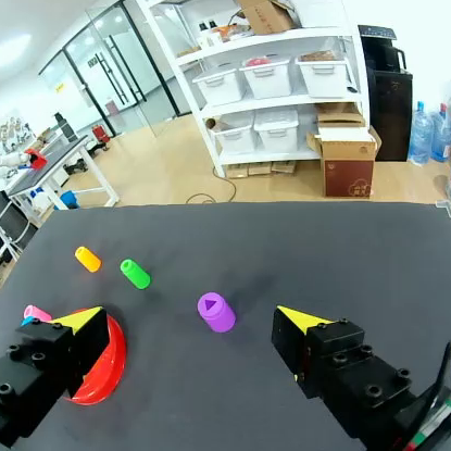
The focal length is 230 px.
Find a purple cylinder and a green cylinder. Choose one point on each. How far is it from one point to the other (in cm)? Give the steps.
Purple cylinder: at (214, 309), depth ≈ 24.5 cm
Green cylinder: at (129, 267), depth ≈ 35.3 cm
Offset in the image plane ≈ 13.0 cm
Depth offset = 35.3 - 24.5 = 10.8 cm
Total distance = √(offset in the image plane² + depth offset²) = √(13.0² + 10.8²) = 16.9 cm
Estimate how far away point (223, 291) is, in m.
0.32
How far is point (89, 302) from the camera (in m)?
0.40
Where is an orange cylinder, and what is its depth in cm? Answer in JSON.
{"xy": [86, 257], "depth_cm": 43.7}
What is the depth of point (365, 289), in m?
0.23
